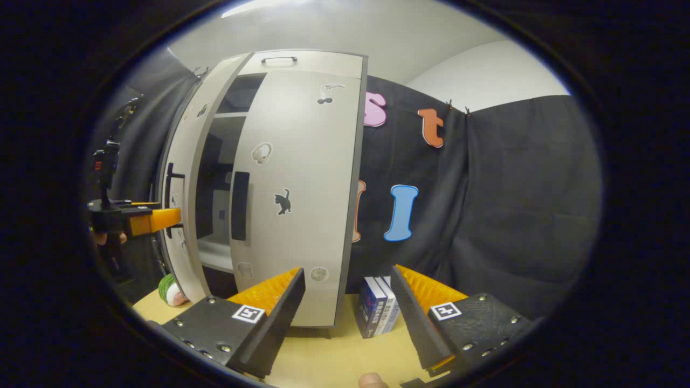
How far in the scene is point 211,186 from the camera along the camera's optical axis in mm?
522

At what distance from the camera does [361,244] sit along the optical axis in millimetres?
788

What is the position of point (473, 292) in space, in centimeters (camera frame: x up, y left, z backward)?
(-57.5, -68.8, -61.0)

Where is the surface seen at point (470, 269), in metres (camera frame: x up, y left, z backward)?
(-0.442, -0.681, -0.688)

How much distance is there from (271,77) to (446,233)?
1.099 meters

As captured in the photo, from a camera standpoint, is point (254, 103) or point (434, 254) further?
point (434, 254)

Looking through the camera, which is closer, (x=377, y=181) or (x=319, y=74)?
(x=319, y=74)

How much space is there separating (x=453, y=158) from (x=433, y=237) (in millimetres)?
510

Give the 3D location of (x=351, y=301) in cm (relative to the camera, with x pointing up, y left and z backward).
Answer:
(-54.8, -3.0, -67.7)

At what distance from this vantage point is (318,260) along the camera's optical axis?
335 mm

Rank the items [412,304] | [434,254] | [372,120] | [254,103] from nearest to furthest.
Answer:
[412,304] < [254,103] < [372,120] < [434,254]

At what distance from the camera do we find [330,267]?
341 millimetres

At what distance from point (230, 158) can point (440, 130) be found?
1.047m

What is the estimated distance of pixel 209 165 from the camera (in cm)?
48.9

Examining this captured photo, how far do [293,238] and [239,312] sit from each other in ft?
0.880

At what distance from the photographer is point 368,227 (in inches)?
30.88

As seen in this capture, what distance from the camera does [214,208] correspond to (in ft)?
1.837

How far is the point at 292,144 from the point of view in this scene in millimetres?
321

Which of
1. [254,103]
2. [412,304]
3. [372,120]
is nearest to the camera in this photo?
[412,304]

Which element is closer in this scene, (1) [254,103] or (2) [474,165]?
(1) [254,103]

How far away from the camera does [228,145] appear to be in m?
0.554

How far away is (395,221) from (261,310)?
790mm

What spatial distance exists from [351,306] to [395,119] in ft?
3.338
